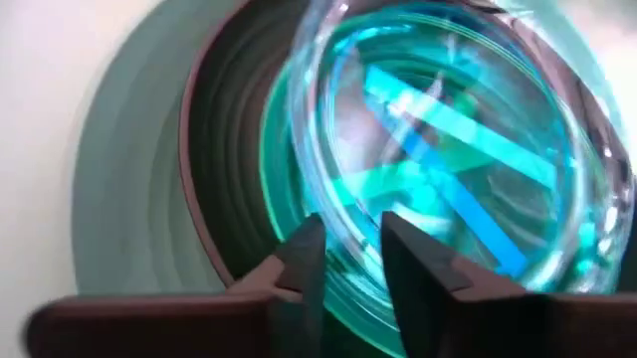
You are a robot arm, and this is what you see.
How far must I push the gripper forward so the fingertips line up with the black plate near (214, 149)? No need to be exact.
1 inch
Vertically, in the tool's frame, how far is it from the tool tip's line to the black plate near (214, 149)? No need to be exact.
Up 1 inch
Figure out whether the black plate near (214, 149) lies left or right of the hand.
Left
